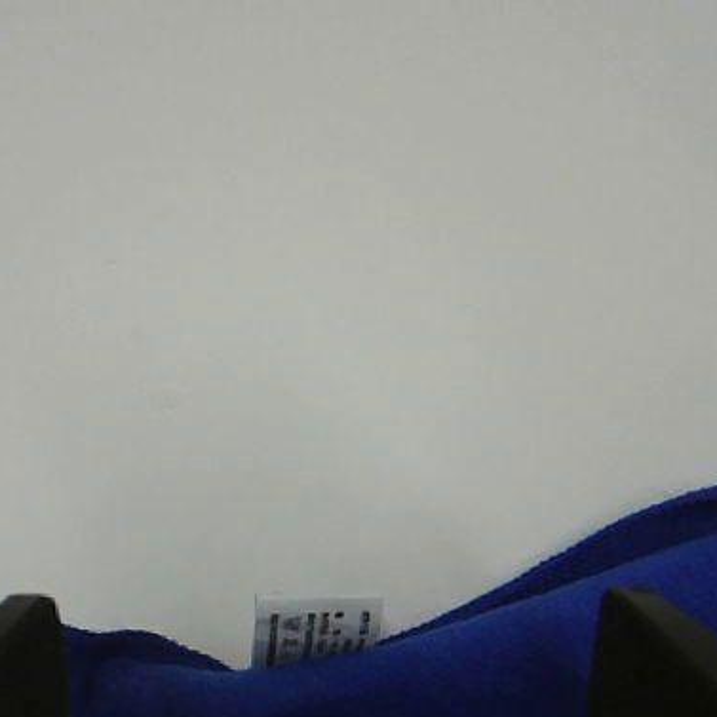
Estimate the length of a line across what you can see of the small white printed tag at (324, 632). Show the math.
Physical size ~ 2.9 cm
Edge pixels: (255, 634), (380, 631)
Apparent size = sqrt((380 - 255)**2 + (634 - 631)**2) = 125 px
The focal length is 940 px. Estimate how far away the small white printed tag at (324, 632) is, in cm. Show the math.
Distance from the camera = focal length * physical size / apparent size = 940 * 2.9 / 125 = 21.8 cm
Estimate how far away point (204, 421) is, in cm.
26.6
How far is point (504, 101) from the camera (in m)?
0.359
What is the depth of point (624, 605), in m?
0.111
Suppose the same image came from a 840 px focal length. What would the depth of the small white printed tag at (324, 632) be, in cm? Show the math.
Distance from the camera = focal length * physical size / apparent size = 840 * 2.9 / 125 = 19.5 cm
